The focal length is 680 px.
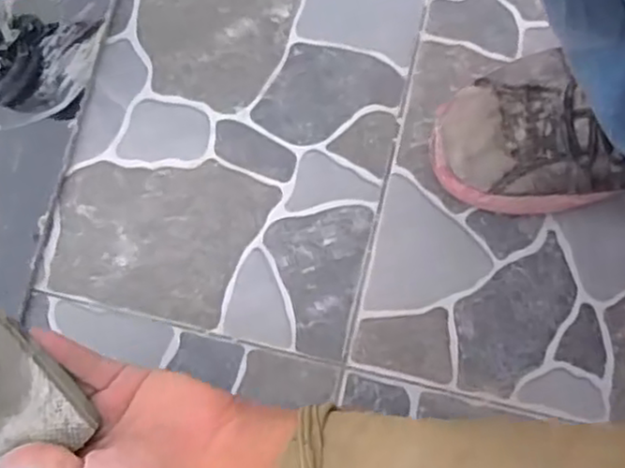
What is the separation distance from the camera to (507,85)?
0.473 meters

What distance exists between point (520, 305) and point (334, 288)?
13.2 cm

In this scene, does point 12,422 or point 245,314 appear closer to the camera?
point 12,422

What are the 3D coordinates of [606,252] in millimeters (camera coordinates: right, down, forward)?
(209, 13, 492)

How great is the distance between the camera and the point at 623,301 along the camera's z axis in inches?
19.11

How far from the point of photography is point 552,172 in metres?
0.454

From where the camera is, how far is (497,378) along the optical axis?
0.473 metres

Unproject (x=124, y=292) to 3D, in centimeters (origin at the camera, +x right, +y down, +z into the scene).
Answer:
(-13.2, 4.1, 47.7)

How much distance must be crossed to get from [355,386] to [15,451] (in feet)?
0.726

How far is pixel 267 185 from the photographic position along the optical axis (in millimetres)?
494

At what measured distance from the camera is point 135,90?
505mm

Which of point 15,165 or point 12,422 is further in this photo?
point 15,165

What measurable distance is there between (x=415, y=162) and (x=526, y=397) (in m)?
0.182

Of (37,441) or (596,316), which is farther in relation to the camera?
(596,316)

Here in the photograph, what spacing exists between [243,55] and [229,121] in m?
0.052

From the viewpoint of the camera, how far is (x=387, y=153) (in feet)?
1.647

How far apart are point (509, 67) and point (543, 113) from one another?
4.5 centimetres

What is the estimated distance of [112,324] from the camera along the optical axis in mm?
472

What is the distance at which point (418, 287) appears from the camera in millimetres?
484

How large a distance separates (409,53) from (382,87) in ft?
0.112

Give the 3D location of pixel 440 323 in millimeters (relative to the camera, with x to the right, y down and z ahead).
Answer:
(89, 63, 479)
